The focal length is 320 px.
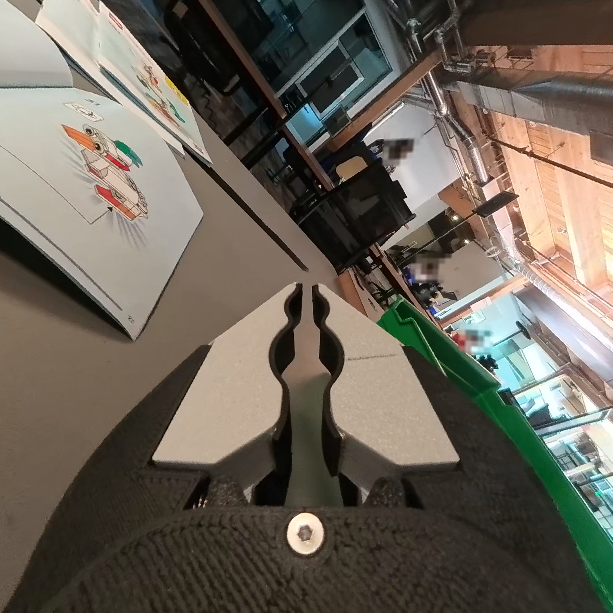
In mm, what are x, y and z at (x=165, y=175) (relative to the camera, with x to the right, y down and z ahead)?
(-102, -94, 234)

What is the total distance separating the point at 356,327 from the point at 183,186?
8.62 inches

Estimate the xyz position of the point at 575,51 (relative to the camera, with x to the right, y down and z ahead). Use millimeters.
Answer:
(2658, -2504, 3160)

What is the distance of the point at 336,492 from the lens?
210 mm

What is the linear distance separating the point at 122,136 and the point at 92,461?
21.1 cm

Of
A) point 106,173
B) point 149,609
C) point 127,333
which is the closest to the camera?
point 149,609

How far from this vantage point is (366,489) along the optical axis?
7.2 centimetres

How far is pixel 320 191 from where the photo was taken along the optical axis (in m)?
2.07

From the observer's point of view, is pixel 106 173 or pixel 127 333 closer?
pixel 127 333

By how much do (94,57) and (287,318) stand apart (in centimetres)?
33.0

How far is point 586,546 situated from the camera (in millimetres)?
258

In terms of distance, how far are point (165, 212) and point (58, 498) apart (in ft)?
0.57

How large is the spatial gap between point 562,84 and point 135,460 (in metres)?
4.06

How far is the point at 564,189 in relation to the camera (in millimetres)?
4446

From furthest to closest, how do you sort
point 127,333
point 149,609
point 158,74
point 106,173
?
point 158,74 → point 106,173 → point 127,333 → point 149,609

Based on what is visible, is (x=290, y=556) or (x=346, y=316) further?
(x=346, y=316)

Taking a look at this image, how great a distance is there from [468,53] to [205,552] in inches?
225.92

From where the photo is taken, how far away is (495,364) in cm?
416.5

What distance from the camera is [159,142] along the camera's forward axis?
24.6 centimetres

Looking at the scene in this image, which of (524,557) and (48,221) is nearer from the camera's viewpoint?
(524,557)

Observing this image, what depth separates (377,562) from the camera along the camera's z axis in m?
0.05

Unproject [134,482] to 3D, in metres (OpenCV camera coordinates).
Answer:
(-0.033, 0.034, 0.061)

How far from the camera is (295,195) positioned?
498.2 centimetres
